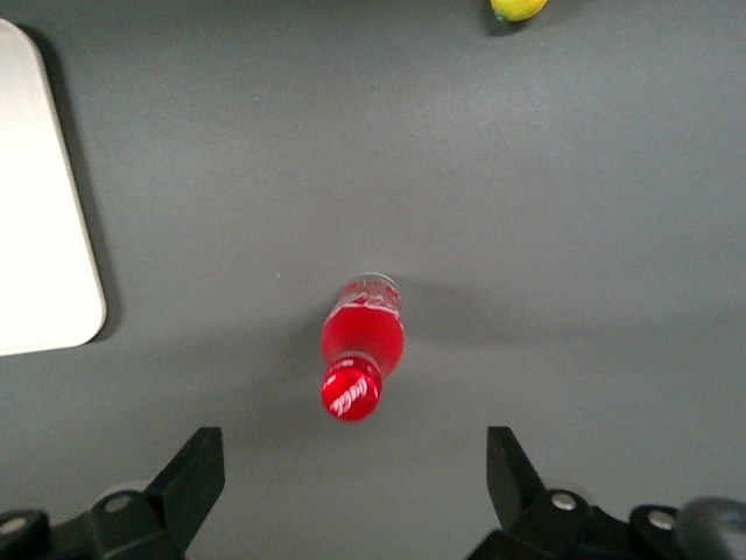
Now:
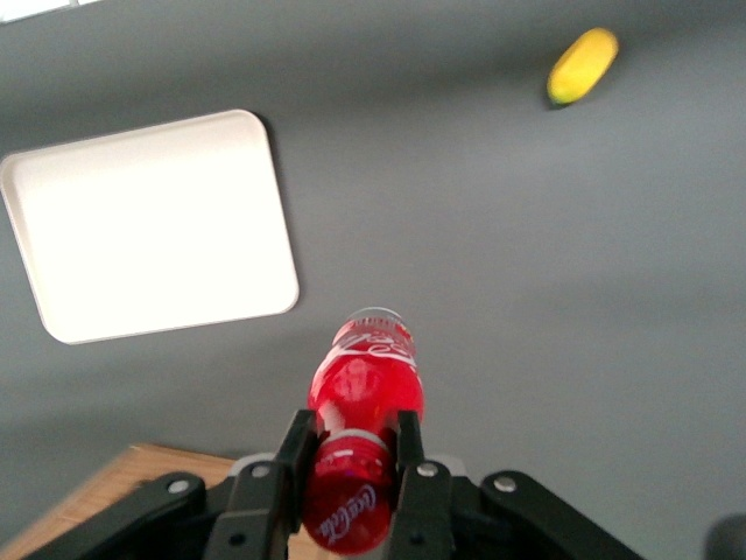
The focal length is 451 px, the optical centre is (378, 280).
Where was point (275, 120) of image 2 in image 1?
[59, 40]
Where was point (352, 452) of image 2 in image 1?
moved
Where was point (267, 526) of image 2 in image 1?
on the gripper
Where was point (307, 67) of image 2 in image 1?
out of view
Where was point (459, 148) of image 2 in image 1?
[350, 93]
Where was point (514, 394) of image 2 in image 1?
[438, 477]
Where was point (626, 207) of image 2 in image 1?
[608, 192]
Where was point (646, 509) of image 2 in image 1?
out of view
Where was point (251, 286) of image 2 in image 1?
[32, 303]
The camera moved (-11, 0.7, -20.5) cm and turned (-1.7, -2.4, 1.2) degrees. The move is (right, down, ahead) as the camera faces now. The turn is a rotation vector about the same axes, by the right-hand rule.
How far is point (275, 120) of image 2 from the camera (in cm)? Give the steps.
Same point in image 1: (59, 40)
Lens distortion: small
With the camera's turn undone = (59, 40) rotated by (1.7, 2.4, -1.2) degrees = (77, 36)
Shift in x = 77 - 275 = -198 px
Pixels from centre = 77 - 378 = -301 px
Depth = (focal length * move right - pixels from centre * move ahead) / shift = (451 * (-11) - (-301) * (-20.5)) / (-198) = (-4961 - 6170.5) / (-198) = -11131.5 / (-198) = 56.2 cm
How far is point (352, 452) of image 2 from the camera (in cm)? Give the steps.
Same point in image 1: it moved, so can't triangulate
Depth by eye ≈ 11.8 cm
